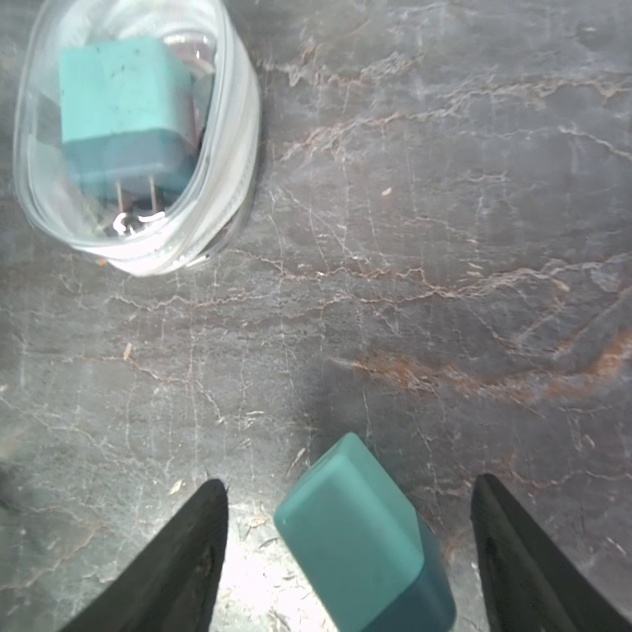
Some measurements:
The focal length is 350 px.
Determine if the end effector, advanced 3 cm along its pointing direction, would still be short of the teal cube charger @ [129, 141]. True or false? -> true
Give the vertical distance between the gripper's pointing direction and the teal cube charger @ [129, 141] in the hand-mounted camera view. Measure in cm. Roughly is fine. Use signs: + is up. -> 8
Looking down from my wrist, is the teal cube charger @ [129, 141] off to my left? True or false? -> true
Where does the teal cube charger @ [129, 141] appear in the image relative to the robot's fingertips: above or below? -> above
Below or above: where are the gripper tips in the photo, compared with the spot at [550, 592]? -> above
